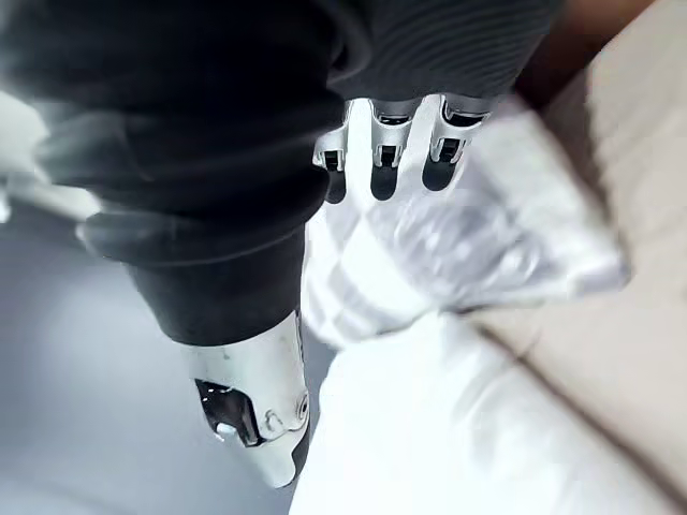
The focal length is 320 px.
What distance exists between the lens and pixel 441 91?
0.083 metres

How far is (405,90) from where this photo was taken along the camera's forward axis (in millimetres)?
79

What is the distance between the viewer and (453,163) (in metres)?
0.162

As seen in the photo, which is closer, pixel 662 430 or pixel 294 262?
pixel 294 262

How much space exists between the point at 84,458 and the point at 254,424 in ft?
3.863

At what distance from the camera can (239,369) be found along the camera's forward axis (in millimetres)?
78

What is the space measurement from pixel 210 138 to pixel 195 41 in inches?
0.47

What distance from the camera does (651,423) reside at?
0.459ft

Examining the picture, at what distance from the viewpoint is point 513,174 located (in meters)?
0.292

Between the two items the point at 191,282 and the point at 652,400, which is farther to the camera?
the point at 652,400

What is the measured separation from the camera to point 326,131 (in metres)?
0.061

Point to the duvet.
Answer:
(429,430)

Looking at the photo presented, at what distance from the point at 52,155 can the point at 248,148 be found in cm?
3.1

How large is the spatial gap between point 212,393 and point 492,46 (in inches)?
4.01

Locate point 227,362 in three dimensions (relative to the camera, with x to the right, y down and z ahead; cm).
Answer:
(-2.6, 2.2, 7.6)

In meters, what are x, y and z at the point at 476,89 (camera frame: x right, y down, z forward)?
(0.036, -0.046, 0.083)

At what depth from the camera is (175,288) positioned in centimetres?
6.6

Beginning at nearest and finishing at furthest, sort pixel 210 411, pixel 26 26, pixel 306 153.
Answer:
pixel 26 26 < pixel 306 153 < pixel 210 411
